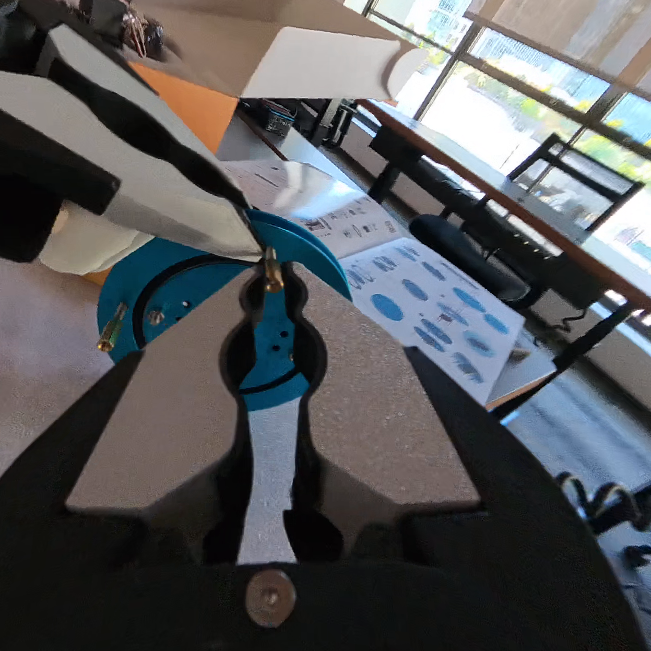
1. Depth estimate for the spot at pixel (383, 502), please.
2.7 inches
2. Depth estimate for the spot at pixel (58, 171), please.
4.1 inches
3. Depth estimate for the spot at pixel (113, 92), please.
5.3 inches
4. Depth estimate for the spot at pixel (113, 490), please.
2.5 inches
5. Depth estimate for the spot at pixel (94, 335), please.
8.9 inches
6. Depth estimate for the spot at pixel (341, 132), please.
96.7 inches
